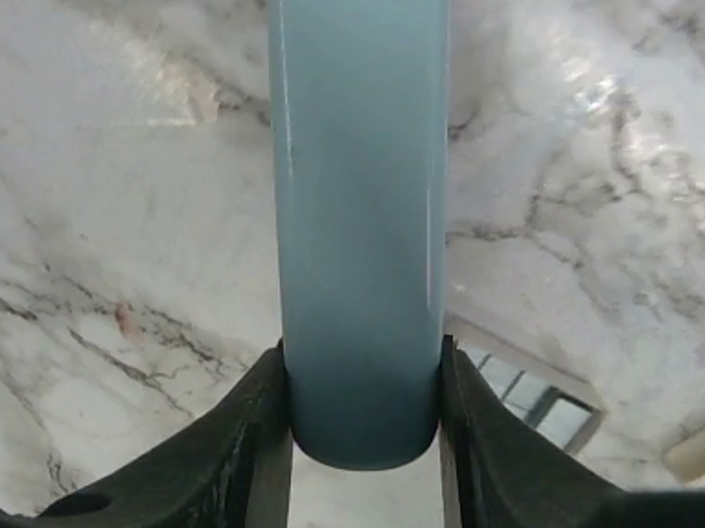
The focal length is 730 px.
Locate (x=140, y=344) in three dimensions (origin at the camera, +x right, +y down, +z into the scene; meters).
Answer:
(-0.067, 0.026, 0.234)

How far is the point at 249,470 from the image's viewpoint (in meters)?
0.09

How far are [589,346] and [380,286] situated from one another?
13.0cm

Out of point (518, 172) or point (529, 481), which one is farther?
point (518, 172)

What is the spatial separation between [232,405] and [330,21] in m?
0.06

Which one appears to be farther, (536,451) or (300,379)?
(300,379)

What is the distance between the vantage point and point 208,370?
9.30 inches

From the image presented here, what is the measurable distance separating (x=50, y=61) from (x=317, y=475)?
0.505 ft

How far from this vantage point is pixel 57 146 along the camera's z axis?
0.21 metres

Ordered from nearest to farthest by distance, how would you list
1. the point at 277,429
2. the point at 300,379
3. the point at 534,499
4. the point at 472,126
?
the point at 534,499 < the point at 277,429 < the point at 300,379 < the point at 472,126

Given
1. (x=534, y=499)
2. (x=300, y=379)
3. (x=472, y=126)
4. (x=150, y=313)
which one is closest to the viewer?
(x=534, y=499)

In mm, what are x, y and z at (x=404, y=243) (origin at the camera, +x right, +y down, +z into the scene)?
(9, -3, 118)

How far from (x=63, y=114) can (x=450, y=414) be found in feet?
0.50

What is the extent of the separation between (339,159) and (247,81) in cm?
9.7

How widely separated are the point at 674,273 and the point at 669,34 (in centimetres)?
7.1

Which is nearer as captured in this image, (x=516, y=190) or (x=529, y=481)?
(x=529, y=481)

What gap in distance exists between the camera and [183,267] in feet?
0.73

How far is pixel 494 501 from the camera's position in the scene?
0.07 meters

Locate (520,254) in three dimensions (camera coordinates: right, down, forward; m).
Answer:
(0.051, -0.003, 0.216)

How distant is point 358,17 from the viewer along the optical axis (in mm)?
106

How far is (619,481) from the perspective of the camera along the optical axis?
247 millimetres

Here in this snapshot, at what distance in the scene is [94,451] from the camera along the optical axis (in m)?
0.25

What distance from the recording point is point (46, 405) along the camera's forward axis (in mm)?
244
